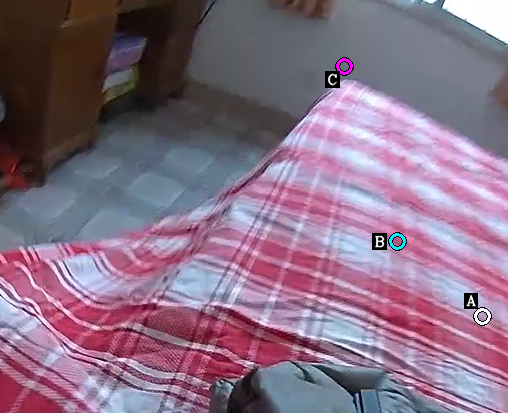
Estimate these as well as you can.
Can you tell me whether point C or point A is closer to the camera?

point A

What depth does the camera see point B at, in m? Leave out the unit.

0.64

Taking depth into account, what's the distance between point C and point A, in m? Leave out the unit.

1.89

